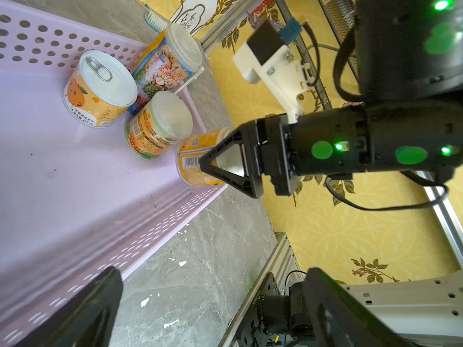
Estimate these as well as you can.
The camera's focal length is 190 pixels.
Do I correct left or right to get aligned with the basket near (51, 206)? My answer: left.
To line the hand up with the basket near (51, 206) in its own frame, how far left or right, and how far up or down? It's 174 millimetres left and 43 millimetres down in the gripper's frame.
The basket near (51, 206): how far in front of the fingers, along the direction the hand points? That'd be 109 millimetres.
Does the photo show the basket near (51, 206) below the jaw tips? No.
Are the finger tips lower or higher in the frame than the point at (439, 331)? The finger tips are higher in the frame.
